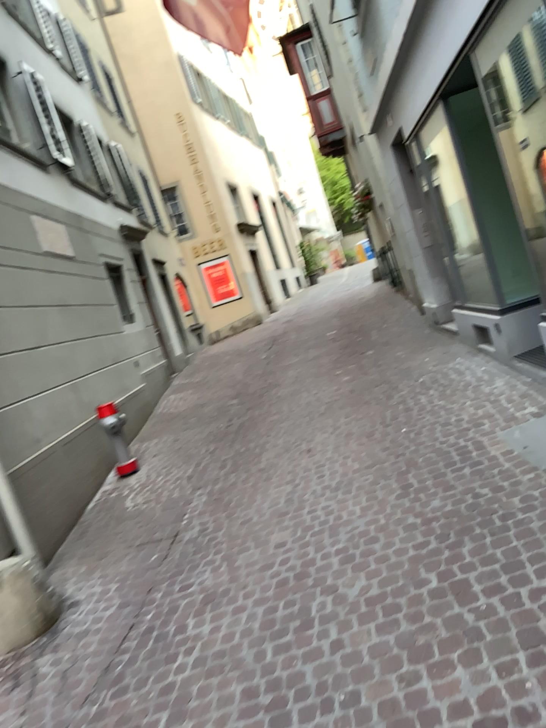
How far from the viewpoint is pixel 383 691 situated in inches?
85.1

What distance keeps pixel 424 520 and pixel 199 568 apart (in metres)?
1.42

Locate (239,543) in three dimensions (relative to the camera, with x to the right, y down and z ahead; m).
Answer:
(-0.22, 1.15, 3.86)

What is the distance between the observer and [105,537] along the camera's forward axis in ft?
15.5

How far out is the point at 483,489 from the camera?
327 cm

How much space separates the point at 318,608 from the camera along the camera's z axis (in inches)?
111

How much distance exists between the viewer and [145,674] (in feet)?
9.50

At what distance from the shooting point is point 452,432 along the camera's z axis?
4289 mm

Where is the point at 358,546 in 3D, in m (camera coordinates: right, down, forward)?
(0.44, 0.97, 3.22)

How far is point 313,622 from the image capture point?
272 cm

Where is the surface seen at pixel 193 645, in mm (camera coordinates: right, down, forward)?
(-390, 1372, 2951)

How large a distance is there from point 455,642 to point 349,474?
2.04 m

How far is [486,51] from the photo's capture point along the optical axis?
382cm

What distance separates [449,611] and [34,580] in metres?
2.52

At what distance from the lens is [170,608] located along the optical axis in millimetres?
3383
